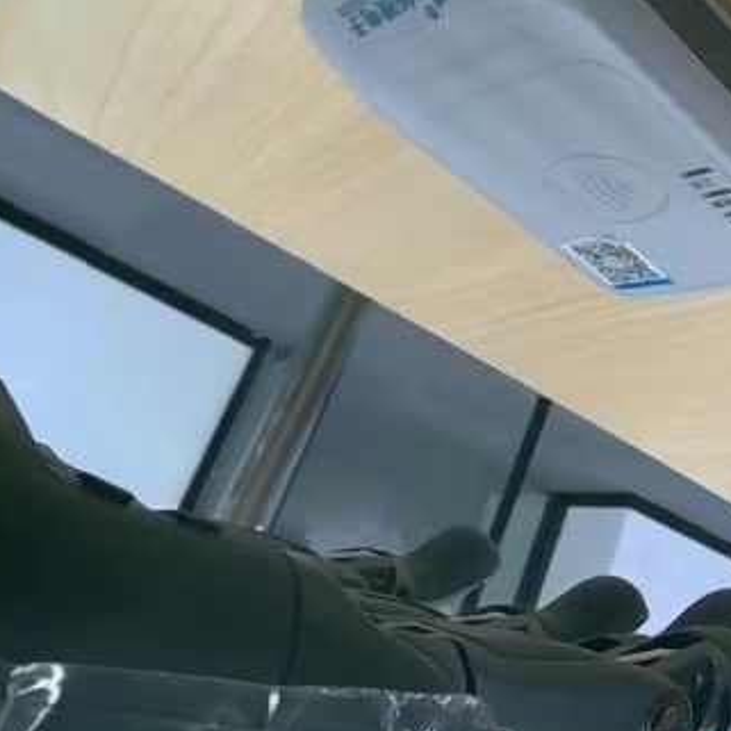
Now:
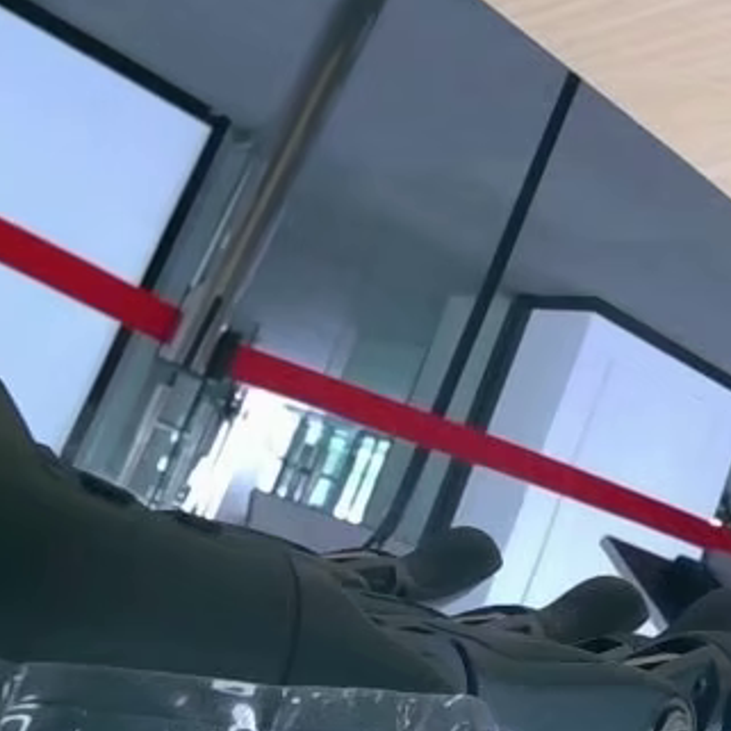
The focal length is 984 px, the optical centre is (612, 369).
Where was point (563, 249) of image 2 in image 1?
[594, 451]
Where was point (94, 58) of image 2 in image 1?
[145, 291]
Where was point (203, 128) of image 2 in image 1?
[247, 349]
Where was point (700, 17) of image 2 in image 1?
[600, 338]
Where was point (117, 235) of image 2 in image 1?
[160, 455]
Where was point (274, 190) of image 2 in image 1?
[293, 424]
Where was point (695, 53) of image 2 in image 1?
[605, 363]
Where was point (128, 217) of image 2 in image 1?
[172, 437]
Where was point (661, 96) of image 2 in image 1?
[586, 393]
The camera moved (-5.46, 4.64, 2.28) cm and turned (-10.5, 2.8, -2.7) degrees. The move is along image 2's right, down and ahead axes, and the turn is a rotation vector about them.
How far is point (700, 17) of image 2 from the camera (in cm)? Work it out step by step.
Same point in image 1: (600, 338)
Lens distortion: small
Corrected for the turn = (600, 338) rotated by (10.5, -2.8, 2.7) degrees = (557, 152)
Disparity in x = 557 - 700 = -143 px
Pixels from centre = 557 - 612 = -55 px
Depth = (focal length · move right - pixels from centre · move ahead) / disparity = (984 · (-5.46) - (-55) · 2.28) / (-143) = (-5372.64 - (-125.4)) / (-143) = -5247.24 / (-143) = 36.7 cm
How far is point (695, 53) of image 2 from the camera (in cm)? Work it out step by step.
Same point in image 1: (605, 363)
Lens distortion: small
Corrected for the turn = (605, 363) rotated by (10.5, -2.8, 2.7) degrees = (561, 179)
Disparity in x = 561 - 695 = -134 px
Pixels from centre = 561 - 612 = -51 px
Depth = (focal length · move right - pixels from centre · move ahead) / disparity = (984 · (-5.46) - (-51) · 2.28) / (-134) = (-5372.64 - (-116.28)) / (-134) = -5256.36 / (-134) = 39.2 cm
